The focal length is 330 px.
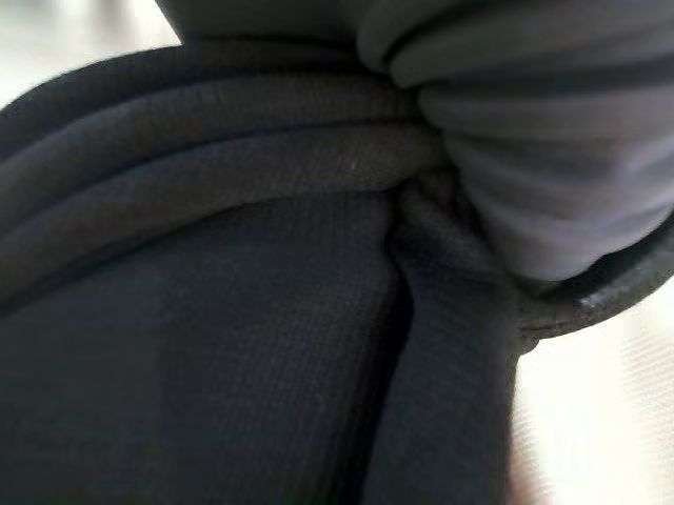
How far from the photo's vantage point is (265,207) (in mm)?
63

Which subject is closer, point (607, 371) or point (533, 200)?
point (533, 200)

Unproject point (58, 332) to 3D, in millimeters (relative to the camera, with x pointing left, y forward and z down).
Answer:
(54, 63, 12)

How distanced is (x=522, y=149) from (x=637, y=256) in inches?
1.48

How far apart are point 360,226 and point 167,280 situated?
4.1cm

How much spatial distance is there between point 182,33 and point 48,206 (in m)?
0.051

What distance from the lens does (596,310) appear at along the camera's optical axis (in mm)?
69

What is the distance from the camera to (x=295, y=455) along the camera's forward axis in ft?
0.186

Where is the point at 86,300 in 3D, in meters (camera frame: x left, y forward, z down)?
(0.051, 0.066, 0.006)

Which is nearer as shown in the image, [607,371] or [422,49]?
[422,49]

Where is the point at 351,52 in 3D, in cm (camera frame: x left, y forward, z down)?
(-0.1, 6.2, -4.1)

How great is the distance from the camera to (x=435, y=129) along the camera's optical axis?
0.062 metres

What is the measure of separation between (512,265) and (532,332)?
22mm

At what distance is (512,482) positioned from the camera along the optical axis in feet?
0.764

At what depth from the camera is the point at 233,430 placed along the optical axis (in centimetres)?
5.9

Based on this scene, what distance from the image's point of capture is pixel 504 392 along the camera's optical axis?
6.2cm

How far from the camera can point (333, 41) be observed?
61mm

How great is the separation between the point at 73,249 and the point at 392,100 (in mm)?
71

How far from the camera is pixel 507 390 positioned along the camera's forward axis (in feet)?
0.207

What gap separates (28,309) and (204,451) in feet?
0.148
